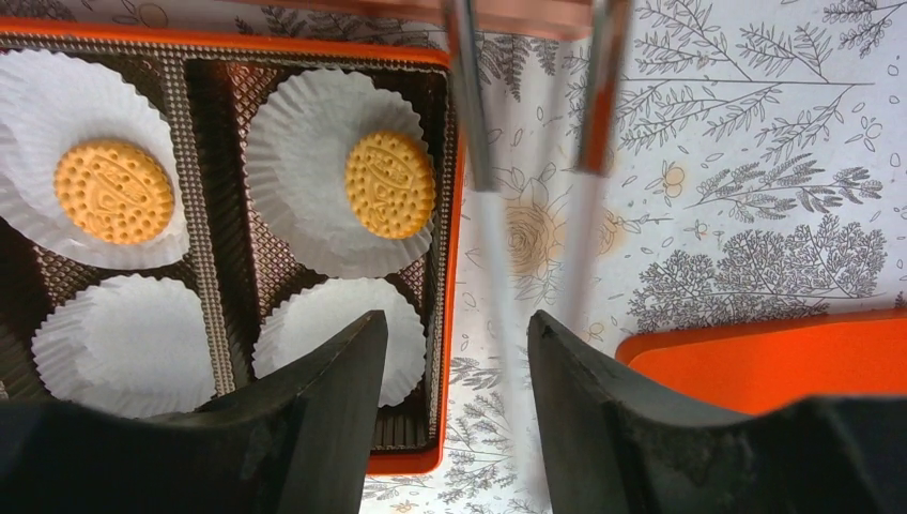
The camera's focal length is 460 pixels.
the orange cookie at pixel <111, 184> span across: 4.9 cm
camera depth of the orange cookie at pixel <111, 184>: 20.8 cm
